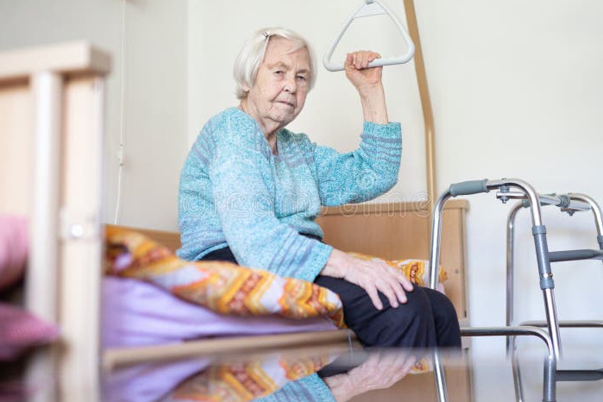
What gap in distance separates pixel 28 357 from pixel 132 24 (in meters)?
1.92

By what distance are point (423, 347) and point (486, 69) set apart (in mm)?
1330

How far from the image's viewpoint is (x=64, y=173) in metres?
0.78

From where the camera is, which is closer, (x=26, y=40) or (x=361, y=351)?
(x=361, y=351)

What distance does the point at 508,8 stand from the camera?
7.86ft

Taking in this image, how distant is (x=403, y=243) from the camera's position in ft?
7.83

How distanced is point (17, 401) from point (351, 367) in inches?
19.7

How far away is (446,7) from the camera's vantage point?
246cm

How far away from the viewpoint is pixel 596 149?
2271 millimetres

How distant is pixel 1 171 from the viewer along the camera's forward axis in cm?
81

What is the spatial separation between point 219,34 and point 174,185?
0.60 m

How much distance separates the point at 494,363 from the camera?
130 centimetres

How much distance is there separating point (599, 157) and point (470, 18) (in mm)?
617

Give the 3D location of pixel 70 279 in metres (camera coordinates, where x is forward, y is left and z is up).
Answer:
(0.76, 0.24, -0.08)

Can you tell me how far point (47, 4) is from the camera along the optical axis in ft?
6.94

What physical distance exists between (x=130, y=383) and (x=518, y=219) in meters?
1.83

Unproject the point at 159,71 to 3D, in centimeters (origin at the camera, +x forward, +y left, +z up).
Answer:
(261, 50, 46)

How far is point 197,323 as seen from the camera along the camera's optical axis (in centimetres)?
106

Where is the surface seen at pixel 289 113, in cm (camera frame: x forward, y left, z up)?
(168, 3, 20)

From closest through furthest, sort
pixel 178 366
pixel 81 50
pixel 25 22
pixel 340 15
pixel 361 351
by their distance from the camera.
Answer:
1. pixel 81 50
2. pixel 178 366
3. pixel 361 351
4. pixel 25 22
5. pixel 340 15

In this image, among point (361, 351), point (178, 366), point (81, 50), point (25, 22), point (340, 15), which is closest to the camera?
point (81, 50)

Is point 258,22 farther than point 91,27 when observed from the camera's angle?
Yes

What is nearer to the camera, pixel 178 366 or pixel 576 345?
pixel 178 366
